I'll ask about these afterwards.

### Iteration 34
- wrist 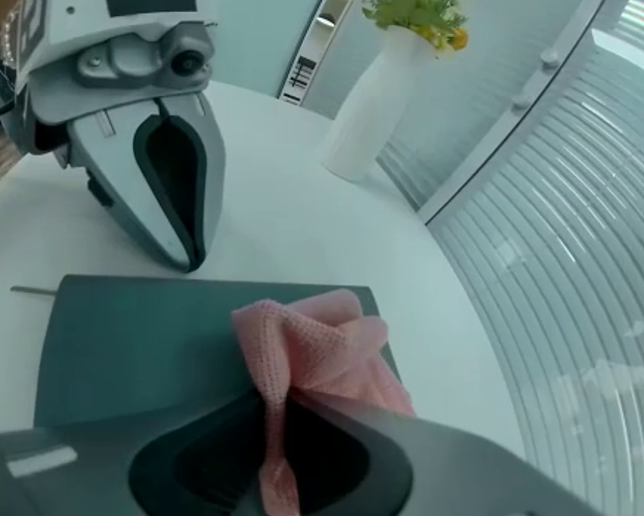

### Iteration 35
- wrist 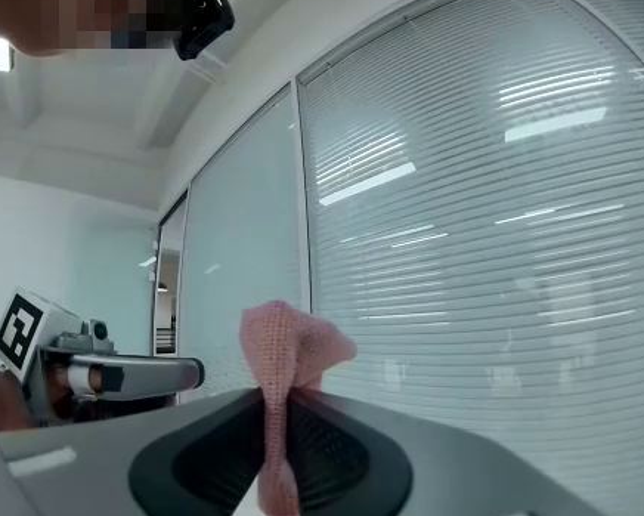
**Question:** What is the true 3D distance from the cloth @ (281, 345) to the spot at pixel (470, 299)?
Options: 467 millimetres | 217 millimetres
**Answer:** 467 millimetres

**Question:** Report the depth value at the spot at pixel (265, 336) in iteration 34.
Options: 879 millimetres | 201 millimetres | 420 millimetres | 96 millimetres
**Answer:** 96 millimetres

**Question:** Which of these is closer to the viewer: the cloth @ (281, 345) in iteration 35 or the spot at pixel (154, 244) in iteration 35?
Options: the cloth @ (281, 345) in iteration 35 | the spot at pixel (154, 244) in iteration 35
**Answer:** the cloth @ (281, 345) in iteration 35

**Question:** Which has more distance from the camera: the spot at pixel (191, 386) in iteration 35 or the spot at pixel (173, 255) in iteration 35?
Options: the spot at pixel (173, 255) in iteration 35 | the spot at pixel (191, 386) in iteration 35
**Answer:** the spot at pixel (173, 255) in iteration 35

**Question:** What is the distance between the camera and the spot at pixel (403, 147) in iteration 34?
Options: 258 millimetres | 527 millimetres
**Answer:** 527 millimetres

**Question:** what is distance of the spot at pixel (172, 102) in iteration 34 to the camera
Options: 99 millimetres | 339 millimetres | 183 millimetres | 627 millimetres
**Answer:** 99 millimetres

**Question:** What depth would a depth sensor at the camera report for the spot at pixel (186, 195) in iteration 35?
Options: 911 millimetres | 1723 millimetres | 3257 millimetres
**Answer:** 1723 millimetres

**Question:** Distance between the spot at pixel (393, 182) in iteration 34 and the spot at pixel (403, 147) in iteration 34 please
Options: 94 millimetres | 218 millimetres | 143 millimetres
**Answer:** 94 millimetres

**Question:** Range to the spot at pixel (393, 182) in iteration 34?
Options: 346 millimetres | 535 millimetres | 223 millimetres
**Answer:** 535 millimetres

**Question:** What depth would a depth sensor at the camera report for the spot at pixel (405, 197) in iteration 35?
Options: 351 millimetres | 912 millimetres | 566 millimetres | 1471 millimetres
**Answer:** 566 millimetres

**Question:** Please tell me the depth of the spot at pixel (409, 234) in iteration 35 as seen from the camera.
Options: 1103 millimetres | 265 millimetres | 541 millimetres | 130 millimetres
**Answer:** 541 millimetres

